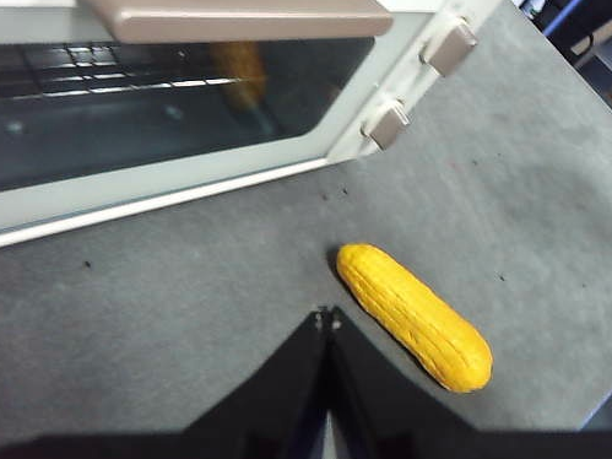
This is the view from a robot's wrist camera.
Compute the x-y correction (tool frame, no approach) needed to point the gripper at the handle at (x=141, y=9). 5.6 cm to the left / 6.9 cm up
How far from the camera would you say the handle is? about 16.7 cm
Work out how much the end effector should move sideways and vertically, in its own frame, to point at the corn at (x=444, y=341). 7.6 cm to the right / 13.7 cm down
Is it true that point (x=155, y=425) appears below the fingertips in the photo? yes
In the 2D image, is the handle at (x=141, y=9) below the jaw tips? no
